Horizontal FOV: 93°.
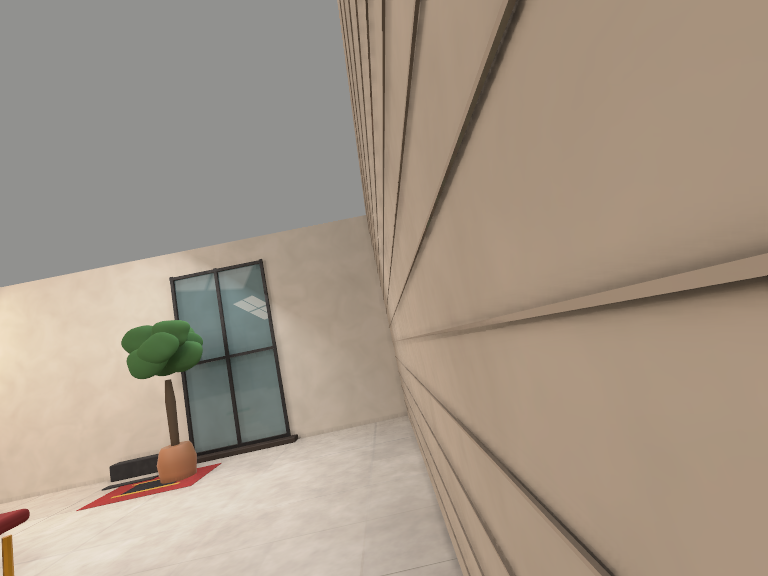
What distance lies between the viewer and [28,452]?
4371mm

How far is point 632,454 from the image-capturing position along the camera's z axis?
19.6 cm

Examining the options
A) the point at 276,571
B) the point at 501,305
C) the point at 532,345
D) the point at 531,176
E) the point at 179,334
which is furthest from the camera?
the point at 179,334

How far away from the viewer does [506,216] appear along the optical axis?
0.977ft

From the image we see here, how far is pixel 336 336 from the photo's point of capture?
4.59 metres

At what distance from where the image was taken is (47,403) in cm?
445.7

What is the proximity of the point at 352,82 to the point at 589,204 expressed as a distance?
205.2 centimetres

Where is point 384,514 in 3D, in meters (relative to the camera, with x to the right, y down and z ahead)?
(0.003, 1.237, 1.994)

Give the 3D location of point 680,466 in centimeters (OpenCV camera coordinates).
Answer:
(13.3, 8.0, 16.4)

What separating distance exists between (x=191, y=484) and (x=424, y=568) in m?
2.81

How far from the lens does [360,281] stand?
4.69 meters

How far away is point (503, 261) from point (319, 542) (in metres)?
2.05

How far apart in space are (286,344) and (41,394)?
303.6cm

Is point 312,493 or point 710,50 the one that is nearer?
point 710,50

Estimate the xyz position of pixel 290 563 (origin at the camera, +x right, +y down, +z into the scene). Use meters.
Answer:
(-0.436, 1.285, 1.703)

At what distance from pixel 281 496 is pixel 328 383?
1.93m

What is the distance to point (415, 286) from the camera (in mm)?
1010

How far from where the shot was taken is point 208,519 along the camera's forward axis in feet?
8.05

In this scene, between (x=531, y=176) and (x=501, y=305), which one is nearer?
(x=531, y=176)

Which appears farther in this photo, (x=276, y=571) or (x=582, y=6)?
(x=276, y=571)

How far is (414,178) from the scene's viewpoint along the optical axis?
2.237 ft

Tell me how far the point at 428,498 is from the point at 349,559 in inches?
23.66

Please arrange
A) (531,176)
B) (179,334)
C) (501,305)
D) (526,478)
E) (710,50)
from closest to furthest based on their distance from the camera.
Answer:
(710,50), (531,176), (501,305), (526,478), (179,334)
